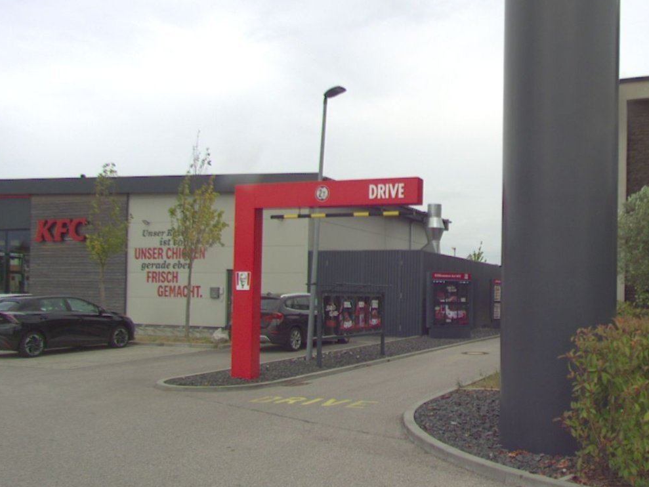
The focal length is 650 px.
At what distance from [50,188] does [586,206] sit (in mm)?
28500

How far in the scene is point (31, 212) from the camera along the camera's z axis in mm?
31574

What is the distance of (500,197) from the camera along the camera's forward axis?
663 cm

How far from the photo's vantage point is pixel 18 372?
46.7ft

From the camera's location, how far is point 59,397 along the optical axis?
10.3m

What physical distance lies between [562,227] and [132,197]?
25093 millimetres

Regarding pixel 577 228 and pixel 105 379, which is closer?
pixel 577 228

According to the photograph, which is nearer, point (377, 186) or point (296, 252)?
point (377, 186)

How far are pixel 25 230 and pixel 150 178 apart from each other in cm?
738

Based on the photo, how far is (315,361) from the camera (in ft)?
47.3

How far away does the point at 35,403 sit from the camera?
9740 mm

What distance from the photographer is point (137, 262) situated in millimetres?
28638

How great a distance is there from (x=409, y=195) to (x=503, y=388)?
3181mm

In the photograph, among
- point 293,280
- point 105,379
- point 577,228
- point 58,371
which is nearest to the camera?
point 577,228

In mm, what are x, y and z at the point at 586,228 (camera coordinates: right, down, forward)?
(2515, -146, 6000)

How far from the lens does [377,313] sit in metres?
15.9

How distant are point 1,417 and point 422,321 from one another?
15.7 meters

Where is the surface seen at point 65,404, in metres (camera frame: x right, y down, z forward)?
(-3.49, 2.17, 9.59)

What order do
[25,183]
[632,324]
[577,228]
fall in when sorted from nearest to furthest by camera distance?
[632,324]
[577,228]
[25,183]

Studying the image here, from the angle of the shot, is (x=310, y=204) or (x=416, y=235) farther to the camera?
(x=416, y=235)

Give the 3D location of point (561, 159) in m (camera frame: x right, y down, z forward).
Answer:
(2.29, -0.80, 6.11)

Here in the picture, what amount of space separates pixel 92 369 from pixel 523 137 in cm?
1089

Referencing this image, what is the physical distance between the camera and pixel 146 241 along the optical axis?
2846cm
